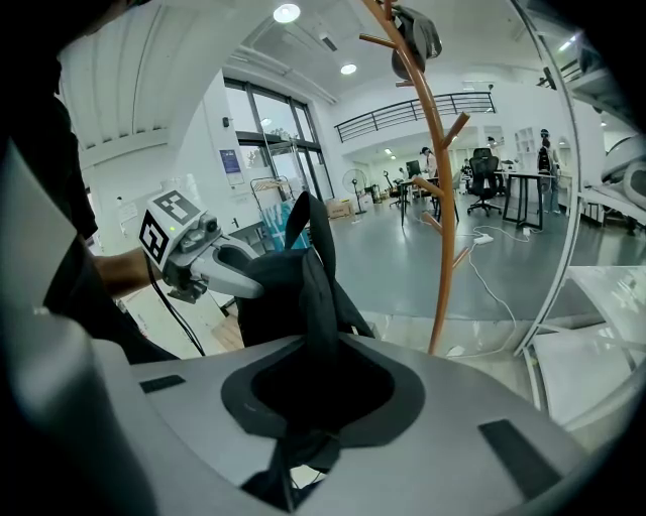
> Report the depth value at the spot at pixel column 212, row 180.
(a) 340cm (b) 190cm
(b) 190cm
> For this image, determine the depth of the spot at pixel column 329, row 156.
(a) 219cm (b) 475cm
(b) 475cm
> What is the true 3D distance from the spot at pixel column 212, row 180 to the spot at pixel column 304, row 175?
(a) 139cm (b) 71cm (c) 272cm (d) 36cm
(c) 272cm
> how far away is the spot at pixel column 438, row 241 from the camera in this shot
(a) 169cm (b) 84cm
(a) 169cm
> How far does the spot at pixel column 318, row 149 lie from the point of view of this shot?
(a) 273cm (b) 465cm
(b) 465cm
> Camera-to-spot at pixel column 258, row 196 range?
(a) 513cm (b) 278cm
(b) 278cm
